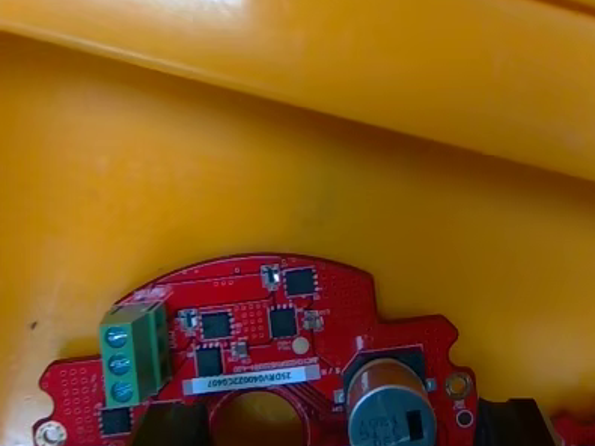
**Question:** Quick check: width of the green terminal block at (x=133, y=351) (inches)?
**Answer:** 0.5

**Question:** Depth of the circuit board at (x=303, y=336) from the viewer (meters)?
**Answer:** 0.123

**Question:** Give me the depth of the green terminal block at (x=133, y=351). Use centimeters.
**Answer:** 10.8

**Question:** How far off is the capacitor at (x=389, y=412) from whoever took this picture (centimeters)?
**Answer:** 10.7

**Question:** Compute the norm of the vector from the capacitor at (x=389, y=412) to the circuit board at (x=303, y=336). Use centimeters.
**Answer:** 2.4

